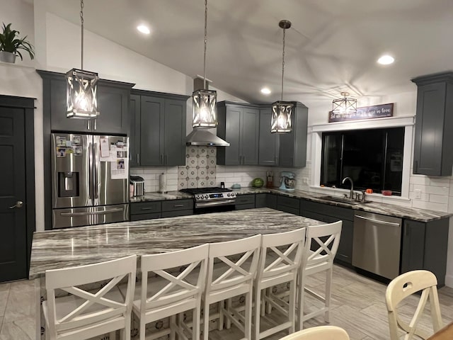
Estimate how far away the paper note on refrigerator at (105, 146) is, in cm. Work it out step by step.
Endpoints: (104, 136), (105, 157)
Physical size ≈ 26.3 cm
Apparent size = √((105 - 104)² + (157 - 136)²) = 21 px
Focal length ≈ 300 px
Depth = focal length · physical size / apparent size = 300 · 26.3 / 21 = 375.7 cm
